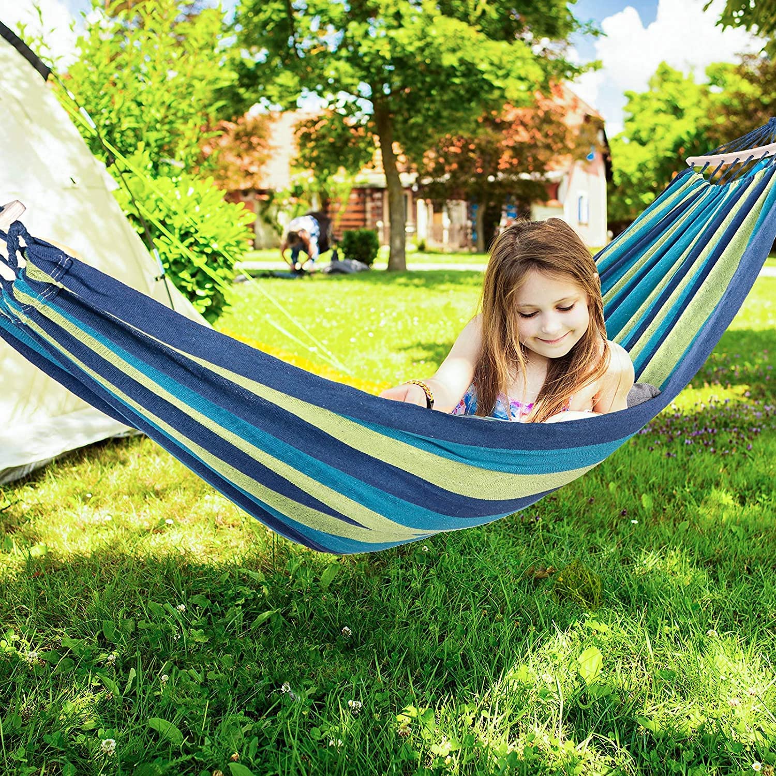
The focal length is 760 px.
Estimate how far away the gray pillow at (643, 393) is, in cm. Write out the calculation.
Endpoints: (627, 406), (660, 392)
Physical size: about 9.5 cm
Size in pixels = sqrt((660 - 627)^2 + (406 - 392)^2) = 36 px
Distance = focal length * physical size / size in pixels = 760 * 9.5 / 36 = 200.6 cm
